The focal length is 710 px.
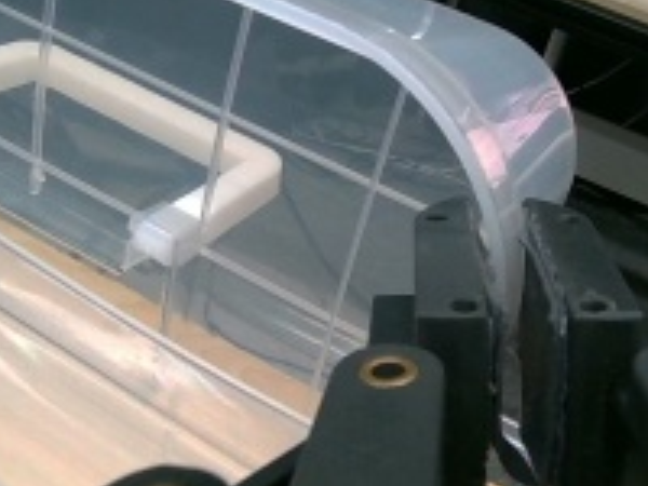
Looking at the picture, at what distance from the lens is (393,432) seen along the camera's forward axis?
63 mm

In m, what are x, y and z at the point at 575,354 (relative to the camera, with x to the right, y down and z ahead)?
(0.028, 0.013, 0.077)

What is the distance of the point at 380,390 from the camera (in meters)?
0.069

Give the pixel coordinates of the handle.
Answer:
[79, 89]

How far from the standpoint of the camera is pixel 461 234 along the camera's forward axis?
3.95 inches

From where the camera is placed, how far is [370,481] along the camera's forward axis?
58mm

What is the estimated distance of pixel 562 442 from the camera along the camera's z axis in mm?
81

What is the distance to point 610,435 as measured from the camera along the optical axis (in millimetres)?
78

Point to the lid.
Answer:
(241, 27)

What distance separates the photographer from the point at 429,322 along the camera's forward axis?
0.262 feet

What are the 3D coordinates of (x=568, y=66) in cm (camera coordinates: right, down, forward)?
(57.2, -41.3, 156.3)

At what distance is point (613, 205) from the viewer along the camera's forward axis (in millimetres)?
1886
